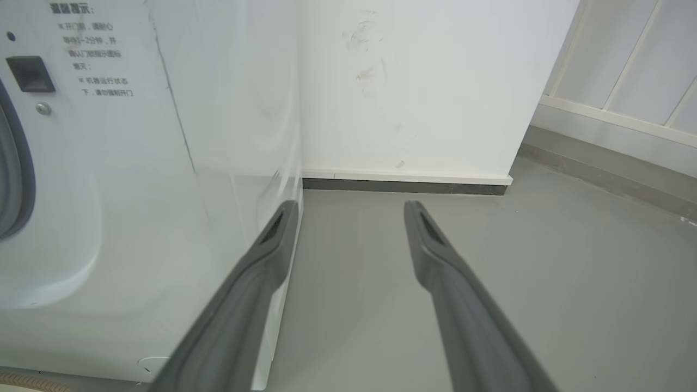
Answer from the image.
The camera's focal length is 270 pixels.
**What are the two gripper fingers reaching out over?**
The two gripper fingers are reaching out over the smooth floor.

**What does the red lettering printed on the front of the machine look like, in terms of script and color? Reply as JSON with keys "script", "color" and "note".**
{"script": "Chinese", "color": "dark", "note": "The lettering is dark, not red."}

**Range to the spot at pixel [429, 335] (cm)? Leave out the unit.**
51

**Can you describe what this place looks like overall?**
It is a plain indoor space with a smooth floor and pale walls, and a white machine with a round door and Chinese text stands on the left. A white panel or wall with some smudges and a dark strip along its bottom is straight ahead, and a paneled surface is on the right. Two gripper fingers extend into the view from the bottom.

